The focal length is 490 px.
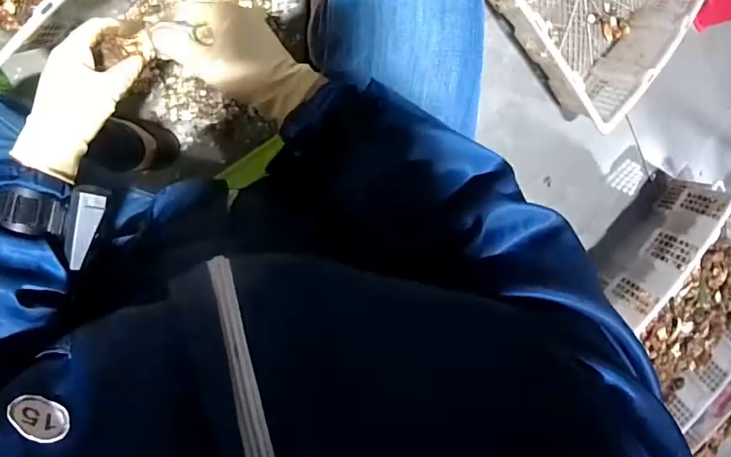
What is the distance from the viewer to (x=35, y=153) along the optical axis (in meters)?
0.309

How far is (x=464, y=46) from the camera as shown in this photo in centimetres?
37.8

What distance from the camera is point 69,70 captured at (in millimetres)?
327

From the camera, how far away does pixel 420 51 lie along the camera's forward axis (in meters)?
0.371

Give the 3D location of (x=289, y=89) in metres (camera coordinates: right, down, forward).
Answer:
(-0.056, -0.105, 0.361)

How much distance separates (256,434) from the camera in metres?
0.186

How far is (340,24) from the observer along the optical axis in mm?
404

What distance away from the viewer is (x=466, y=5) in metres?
0.363

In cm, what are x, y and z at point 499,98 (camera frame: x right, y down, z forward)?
(26.4, -22.8, 88.8)

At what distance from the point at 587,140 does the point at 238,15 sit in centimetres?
81.3

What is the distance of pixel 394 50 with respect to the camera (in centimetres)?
37.3

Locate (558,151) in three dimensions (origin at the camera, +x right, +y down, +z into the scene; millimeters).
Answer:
(401, -133, 939)

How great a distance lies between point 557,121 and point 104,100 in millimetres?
836

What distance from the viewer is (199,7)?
36.3 centimetres
